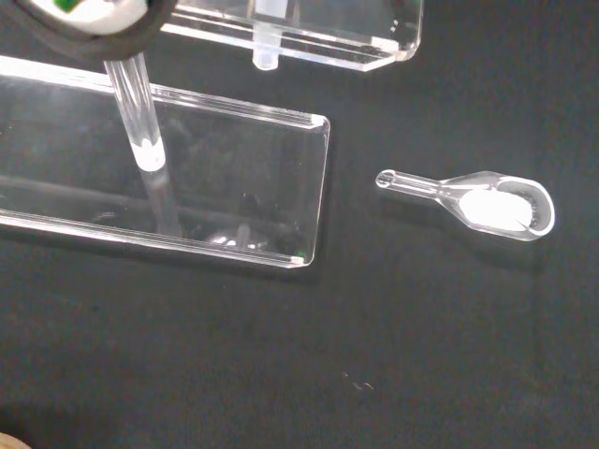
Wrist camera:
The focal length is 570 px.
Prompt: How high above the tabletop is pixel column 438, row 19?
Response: Around 0 mm

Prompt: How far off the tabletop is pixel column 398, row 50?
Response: Around 185 mm

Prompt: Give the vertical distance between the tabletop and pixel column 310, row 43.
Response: Around 182 mm

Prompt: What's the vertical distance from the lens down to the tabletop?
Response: Around 310 mm

